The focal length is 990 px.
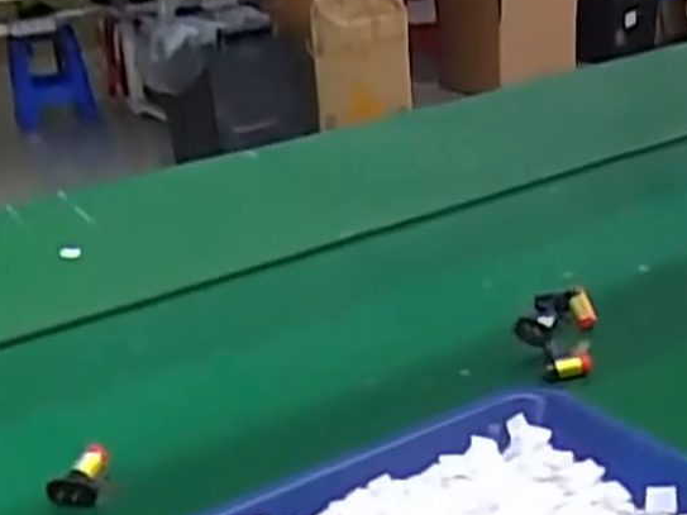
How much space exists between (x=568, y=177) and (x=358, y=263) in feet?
1.105

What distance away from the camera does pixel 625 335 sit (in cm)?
84.8

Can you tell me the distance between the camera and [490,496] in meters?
0.594

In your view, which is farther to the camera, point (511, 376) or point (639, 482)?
point (511, 376)

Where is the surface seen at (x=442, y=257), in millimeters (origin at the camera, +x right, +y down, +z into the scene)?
(118, 0, 1173)

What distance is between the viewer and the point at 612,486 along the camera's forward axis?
1.976 feet

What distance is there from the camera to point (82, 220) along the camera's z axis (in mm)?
1190

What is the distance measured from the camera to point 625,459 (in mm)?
596

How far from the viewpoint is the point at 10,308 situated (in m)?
1.234

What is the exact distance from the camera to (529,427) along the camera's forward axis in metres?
0.663

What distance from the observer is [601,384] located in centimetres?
74.4

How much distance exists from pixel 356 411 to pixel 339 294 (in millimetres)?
315

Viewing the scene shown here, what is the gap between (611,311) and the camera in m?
0.851

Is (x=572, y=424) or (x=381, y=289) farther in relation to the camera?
(x=381, y=289)

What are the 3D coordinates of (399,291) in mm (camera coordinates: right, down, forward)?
(65, 39, 1133)

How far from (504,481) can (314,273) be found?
50.8 cm

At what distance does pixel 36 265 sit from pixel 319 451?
540 millimetres

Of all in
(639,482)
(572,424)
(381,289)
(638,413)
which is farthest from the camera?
(381,289)

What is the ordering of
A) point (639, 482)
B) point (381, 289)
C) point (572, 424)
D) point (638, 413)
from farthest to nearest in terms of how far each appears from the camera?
point (381, 289)
point (638, 413)
point (572, 424)
point (639, 482)

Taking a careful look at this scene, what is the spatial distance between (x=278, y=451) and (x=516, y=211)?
22.02 inches

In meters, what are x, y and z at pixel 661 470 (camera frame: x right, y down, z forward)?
(0.190, 0.127, 0.575)

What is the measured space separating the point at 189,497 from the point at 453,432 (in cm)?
22.1

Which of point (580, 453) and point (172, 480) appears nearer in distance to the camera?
point (580, 453)
